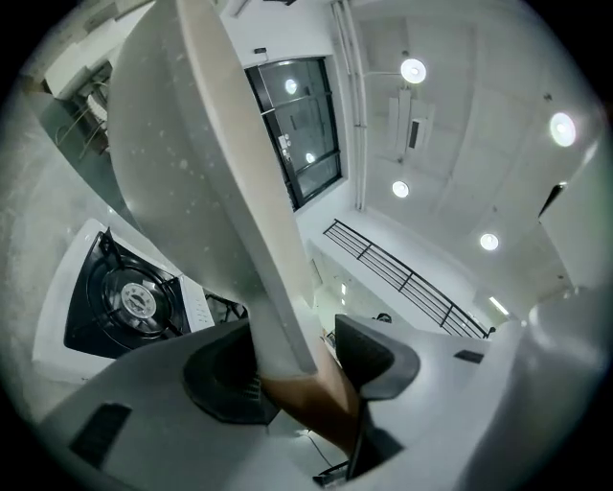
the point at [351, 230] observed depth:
464 cm
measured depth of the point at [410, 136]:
232 cm
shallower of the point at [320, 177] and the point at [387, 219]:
the point at [320, 177]
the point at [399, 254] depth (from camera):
395 cm
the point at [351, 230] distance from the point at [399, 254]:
169 cm
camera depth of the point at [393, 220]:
466 cm
